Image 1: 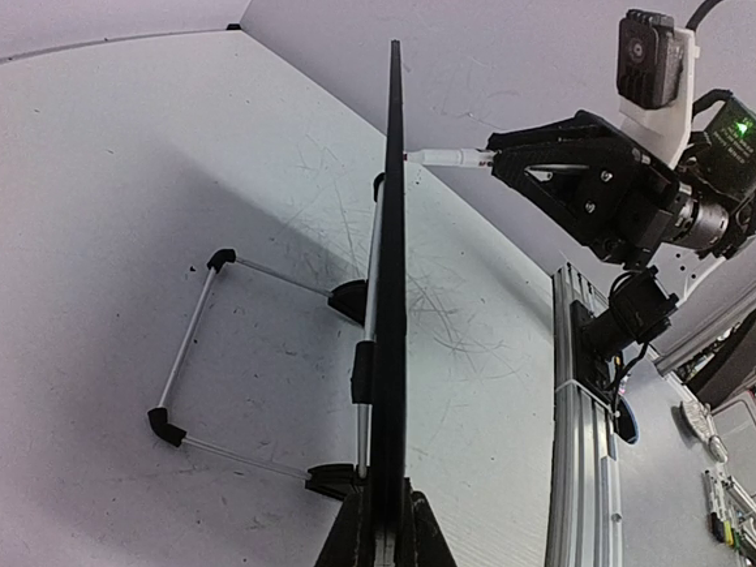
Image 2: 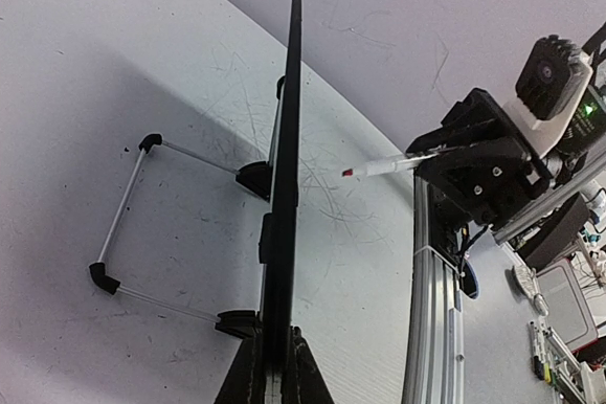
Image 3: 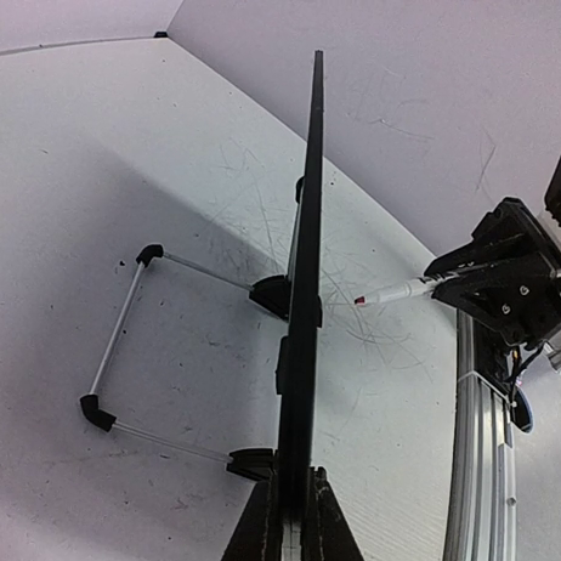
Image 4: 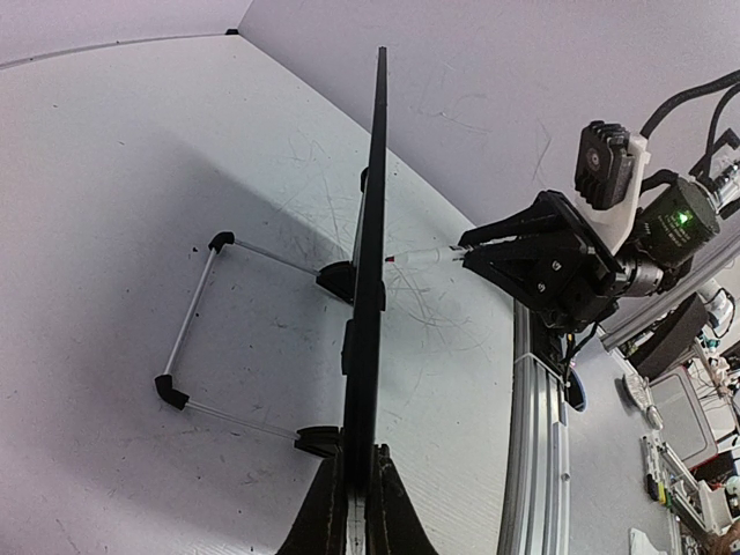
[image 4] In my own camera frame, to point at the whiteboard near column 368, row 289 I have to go up.
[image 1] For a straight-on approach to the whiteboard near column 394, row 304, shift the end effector 0.0 in to the right and 1.8 in up.
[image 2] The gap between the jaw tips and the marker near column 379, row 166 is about 5.3 in.
